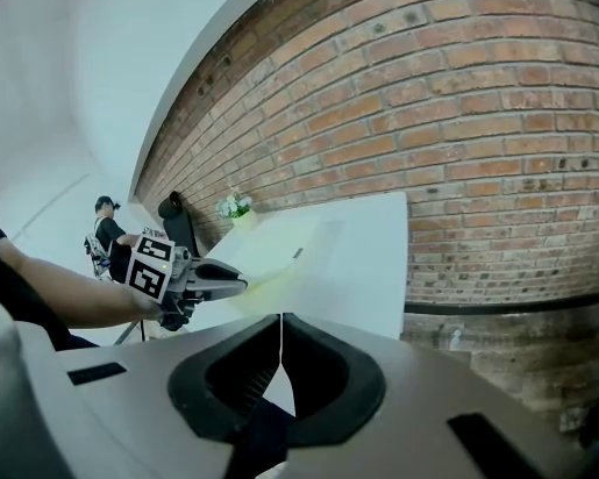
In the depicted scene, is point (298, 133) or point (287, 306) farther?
point (298, 133)

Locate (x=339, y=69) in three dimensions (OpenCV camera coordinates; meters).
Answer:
(0.118, -0.450, 0.354)

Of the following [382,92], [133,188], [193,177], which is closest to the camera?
[382,92]

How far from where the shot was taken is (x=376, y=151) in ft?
1.565

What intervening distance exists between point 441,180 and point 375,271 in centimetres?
36.9

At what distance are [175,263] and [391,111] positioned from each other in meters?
0.607

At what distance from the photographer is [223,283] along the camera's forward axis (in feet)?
0.902

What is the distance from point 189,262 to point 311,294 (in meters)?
0.258

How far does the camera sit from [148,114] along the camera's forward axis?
20.66 inches

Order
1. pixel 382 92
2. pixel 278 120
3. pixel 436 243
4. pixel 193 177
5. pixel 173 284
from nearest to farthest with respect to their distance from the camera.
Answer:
pixel 173 284 → pixel 382 92 → pixel 278 120 → pixel 436 243 → pixel 193 177

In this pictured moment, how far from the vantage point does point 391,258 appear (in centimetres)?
35.9

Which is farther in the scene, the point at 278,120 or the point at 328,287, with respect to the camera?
the point at 278,120

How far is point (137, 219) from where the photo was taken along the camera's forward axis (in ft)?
6.350

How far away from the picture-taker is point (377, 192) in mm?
565

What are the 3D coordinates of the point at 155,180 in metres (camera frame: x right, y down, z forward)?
(-1.286, -0.522, 1.233)

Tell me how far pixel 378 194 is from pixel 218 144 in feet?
2.343

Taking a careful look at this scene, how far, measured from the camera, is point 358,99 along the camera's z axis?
395 mm

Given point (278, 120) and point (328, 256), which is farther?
point (278, 120)

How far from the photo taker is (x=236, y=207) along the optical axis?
0.704 m

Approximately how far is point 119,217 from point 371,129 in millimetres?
3008

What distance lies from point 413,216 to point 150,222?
2987 mm

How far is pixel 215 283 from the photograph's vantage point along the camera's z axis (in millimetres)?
269

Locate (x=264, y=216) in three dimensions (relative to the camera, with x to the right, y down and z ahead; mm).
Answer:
(-172, -112, 852)
